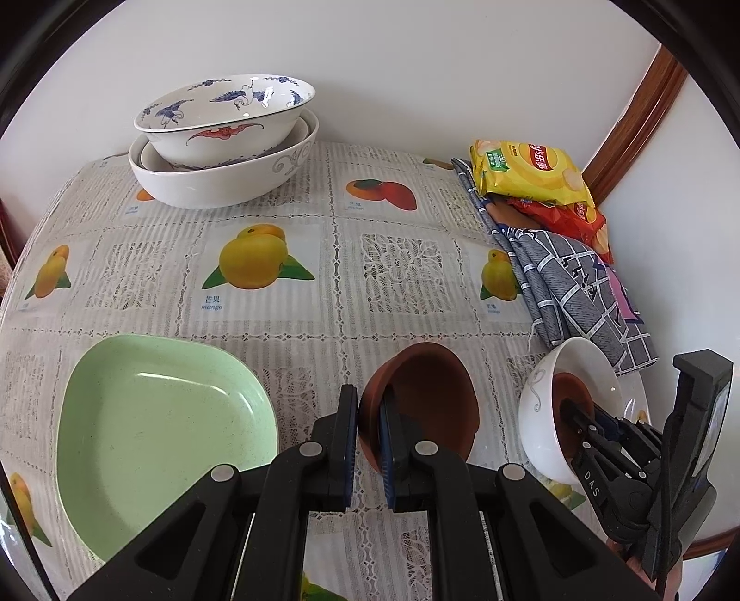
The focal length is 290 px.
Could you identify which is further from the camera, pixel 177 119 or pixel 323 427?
pixel 177 119

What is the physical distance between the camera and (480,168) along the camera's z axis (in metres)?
0.317

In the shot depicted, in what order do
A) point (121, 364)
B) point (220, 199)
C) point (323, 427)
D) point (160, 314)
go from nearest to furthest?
point (323, 427) → point (121, 364) → point (160, 314) → point (220, 199)

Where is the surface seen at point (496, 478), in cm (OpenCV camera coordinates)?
(3.6, 4.2, 6.3)

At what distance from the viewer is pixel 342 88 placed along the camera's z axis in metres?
0.280

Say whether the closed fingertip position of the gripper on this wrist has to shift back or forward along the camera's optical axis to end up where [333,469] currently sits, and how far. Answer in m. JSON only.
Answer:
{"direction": "back", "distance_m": 0.061}

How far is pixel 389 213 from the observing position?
0.285m

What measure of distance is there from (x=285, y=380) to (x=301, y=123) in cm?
24.6

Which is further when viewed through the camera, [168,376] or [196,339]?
[196,339]

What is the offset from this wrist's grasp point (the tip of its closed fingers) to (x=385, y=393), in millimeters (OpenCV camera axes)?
(8, -7, -24)

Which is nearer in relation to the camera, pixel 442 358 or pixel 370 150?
pixel 442 358

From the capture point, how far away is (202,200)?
0.636 feet

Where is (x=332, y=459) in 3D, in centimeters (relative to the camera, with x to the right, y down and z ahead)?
(-0.9, 3.8, 7.2)

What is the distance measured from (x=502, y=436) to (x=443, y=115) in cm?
42.3

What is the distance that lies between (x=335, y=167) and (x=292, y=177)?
0.190 ft

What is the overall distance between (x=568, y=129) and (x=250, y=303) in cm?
60.5

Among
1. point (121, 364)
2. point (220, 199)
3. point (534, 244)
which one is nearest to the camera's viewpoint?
point (121, 364)

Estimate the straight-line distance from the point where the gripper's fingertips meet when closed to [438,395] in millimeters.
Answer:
37

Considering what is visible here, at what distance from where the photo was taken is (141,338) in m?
0.128

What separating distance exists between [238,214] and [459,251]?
22.3 cm

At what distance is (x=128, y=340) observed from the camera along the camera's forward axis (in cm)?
12.5

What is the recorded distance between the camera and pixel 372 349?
8.14 inches

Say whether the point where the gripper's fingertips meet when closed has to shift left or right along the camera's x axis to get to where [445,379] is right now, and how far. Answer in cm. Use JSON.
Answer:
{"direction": "right", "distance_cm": 4.0}

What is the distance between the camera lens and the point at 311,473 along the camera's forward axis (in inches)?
2.70

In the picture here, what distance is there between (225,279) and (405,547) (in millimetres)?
233

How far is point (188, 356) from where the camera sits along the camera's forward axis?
0.139 meters

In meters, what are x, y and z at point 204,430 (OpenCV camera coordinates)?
(-0.094, 0.063, 0.139)
